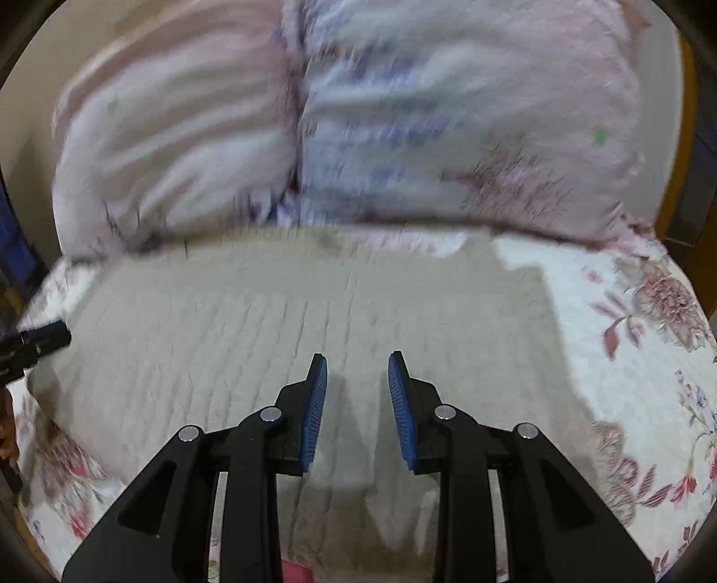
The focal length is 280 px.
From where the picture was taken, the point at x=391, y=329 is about 6.5 inches away.
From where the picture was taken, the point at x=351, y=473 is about 4.1 inches away.
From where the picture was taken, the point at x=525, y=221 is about 9.8 inches away.
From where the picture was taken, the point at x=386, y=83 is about 7.6 inches away.
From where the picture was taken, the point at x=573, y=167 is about 7.6 inches away.
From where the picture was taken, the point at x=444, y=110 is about 7.6 inches away.
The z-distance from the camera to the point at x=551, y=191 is 8.5 inches.
